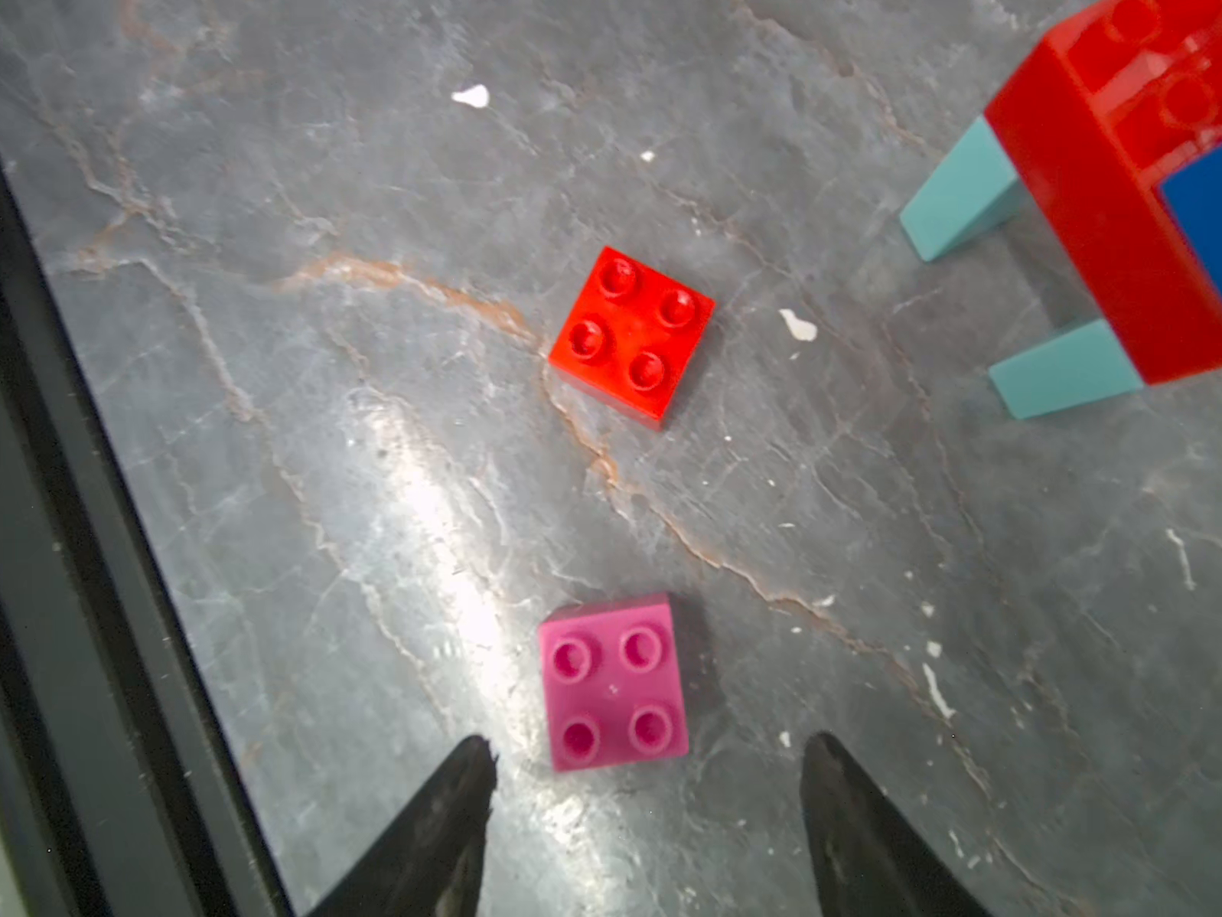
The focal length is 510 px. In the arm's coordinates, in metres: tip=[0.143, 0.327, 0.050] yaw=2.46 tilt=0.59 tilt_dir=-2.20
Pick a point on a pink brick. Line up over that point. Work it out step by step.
Pink brick: at (611, 661)
Spot straight below the gripper: (656, 712)
Offset right in the picture ≈ -0.011 m
Offset up in the picture ≈ 0.009 m
Picture right, in the arm's axes = (cos(yaw), sin(yaw)) = (cos(2.46), sin(2.46)) = (-0.777, 0.630)
Picture up, in the arm's axes = (-sin(yaw), cos(yaw)) = (-0.630, -0.777)
Move = offset right × picture right + offset up × picture up = -0.011 × (-0.777, 0.630) + 0.009 × (-0.630, -0.777) = (0.003, -0.014) m
New position = tip + move = (0.143, 0.327) + (0.003, -0.014) = (0.146, 0.313) m
Length of the move = √(0.003² + (-0.014)²) = 0.014 m
Lined up to begin with (within 0.02 m)? 0.014 < 0.02, so yes
